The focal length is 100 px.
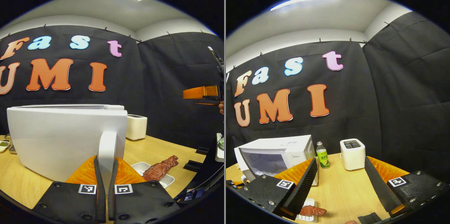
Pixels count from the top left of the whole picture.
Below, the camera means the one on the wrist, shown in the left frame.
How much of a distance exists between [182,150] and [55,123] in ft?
1.828

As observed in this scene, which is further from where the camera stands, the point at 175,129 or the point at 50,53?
the point at 175,129

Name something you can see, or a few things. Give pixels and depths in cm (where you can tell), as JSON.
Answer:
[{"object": "small white tray", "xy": [168, 180]}, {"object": "food", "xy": [161, 168], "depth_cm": 21.8}]

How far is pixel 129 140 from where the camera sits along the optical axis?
60.9 cm

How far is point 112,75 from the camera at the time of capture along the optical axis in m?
0.909

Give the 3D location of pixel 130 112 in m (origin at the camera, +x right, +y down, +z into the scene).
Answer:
(0.200, 0.009, 1.038)

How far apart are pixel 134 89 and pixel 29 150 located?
3.463 ft

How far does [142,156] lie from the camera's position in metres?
0.383

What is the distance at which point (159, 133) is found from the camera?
923 mm

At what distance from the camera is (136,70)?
3.409 feet

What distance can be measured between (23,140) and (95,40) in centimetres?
107.6

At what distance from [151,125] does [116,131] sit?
95.4 cm

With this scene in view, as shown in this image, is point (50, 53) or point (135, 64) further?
point (135, 64)

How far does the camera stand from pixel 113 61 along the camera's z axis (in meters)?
0.889

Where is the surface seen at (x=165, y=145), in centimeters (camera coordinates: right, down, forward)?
(30.7, 21.2, 47.8)

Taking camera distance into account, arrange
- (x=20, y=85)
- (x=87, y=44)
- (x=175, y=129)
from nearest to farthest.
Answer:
(x=20, y=85) < (x=87, y=44) < (x=175, y=129)

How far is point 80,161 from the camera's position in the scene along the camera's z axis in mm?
135

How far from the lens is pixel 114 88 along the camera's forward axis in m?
0.929
